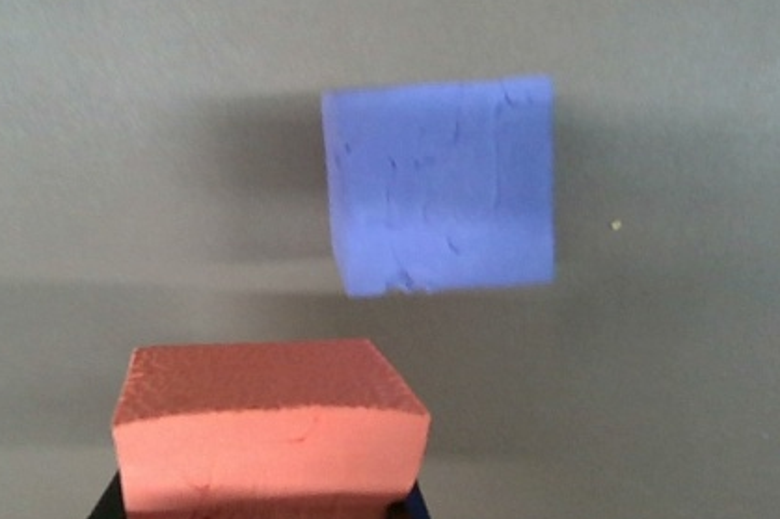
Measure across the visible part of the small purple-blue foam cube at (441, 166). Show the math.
Physical size ≈ 5.9 cm
Endpoints: (436, 84), (450, 288)
Size in pixels = √((450 − 436)² + (288 − 84)²) = 204 px
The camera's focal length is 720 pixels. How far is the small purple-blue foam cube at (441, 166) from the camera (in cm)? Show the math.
Distance from the camera = focal length × physical size ÷ size in pixels = 720 × 5.9 ÷ 204 = 20.8 cm
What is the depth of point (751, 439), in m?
0.287
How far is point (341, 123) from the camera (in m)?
0.200
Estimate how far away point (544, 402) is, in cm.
28.1
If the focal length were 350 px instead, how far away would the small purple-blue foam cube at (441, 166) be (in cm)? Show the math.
Distance from the camera = focal length × physical size ÷ size in pixels = 350 × 5.9 ÷ 204 = 10.1 cm
